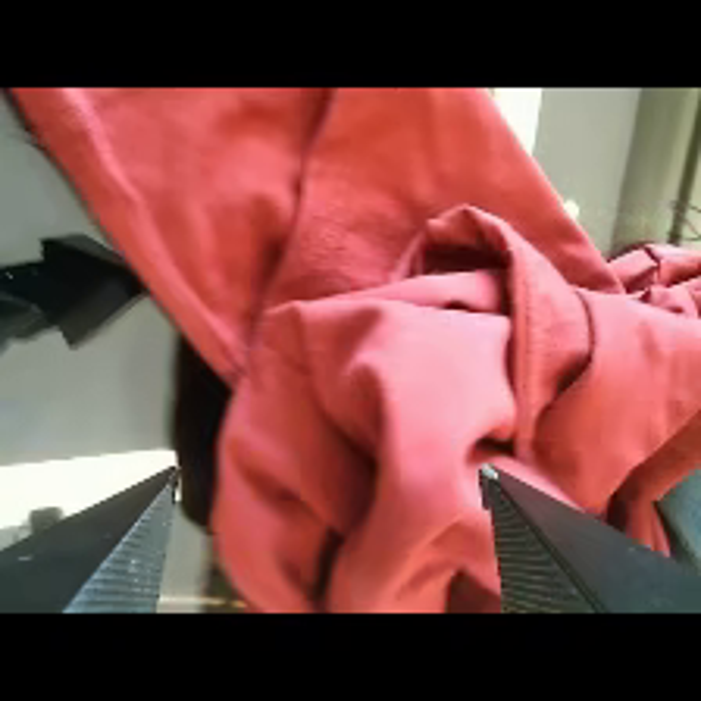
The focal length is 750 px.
**Question:** Out of the spot at (x=345, y=151) and the spot at (x=605, y=148), which one is the farther away?
**Answer:** the spot at (x=605, y=148)

**Question:** Estimate the camera's range to the spot at (x=198, y=445). I need it in centimetres.
**Answer:** 27 centimetres

**Question:** Estimate, in the real 3D scene, the distance from the spot at (x=198, y=445) to the spot at (x=101, y=280). I need it in centimetres.
**Answer:** 7 centimetres

**Question:** closer to camera: the spot at (x=101, y=280) or the spot at (x=383, y=208)?
**Answer:** the spot at (x=101, y=280)

**Question:** Range to the spot at (x=101, y=392)? I need it in centimetres.
**Answer:** 25 centimetres

**Question:** Along the viewing direction, how far away is the spot at (x=101, y=139)? I need it in centimetres.
**Answer:** 23 centimetres

